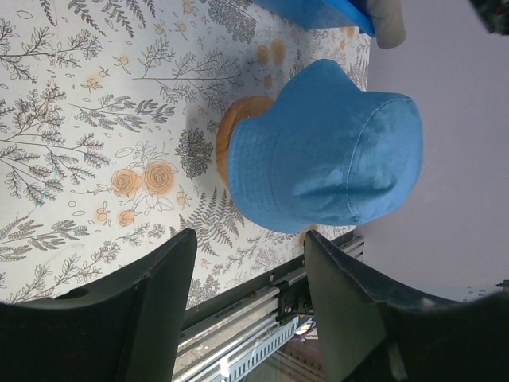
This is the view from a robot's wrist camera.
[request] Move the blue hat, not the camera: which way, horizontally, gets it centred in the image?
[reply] Left
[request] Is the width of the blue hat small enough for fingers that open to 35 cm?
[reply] Yes
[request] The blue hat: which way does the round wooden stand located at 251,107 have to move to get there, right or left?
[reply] Right
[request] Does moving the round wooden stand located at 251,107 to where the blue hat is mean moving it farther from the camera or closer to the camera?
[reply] Closer
